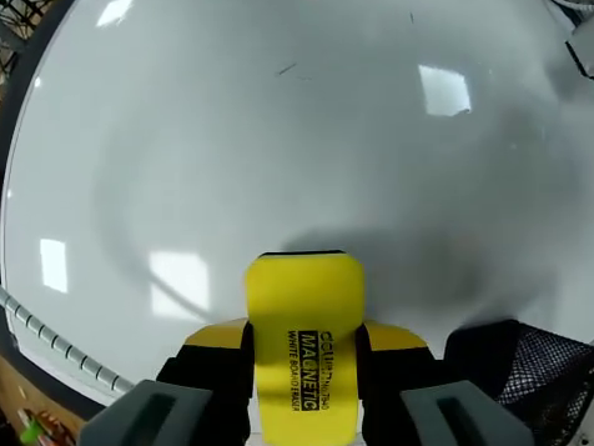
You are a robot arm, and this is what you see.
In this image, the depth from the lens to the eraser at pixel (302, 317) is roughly 9.8 cm.
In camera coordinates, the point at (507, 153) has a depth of 15.1 cm.
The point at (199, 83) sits 15.9 cm from the camera.
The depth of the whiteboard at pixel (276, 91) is 15.7 cm.
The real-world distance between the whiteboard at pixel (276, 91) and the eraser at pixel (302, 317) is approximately 13.7 cm.
